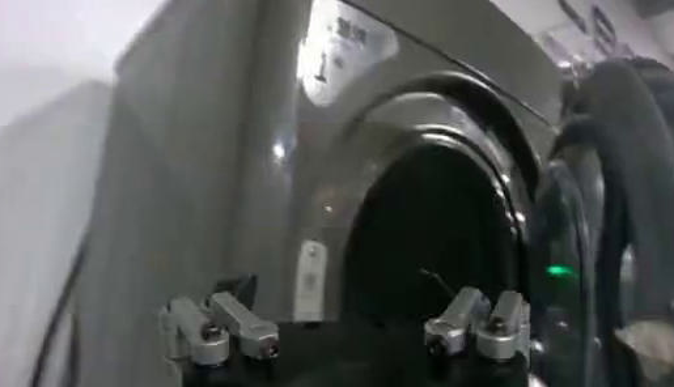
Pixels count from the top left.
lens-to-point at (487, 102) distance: 653 mm
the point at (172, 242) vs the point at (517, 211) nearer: the point at (172, 242)
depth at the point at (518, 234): 700 mm
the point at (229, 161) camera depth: 429 mm
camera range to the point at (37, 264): 928 mm
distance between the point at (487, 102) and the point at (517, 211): 186 mm
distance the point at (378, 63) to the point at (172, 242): 333 mm
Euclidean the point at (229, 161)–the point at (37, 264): 768 mm
